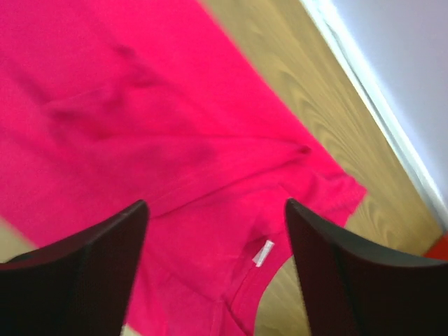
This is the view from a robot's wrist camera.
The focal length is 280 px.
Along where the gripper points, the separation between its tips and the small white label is 0.030 meters.
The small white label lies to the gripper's right.
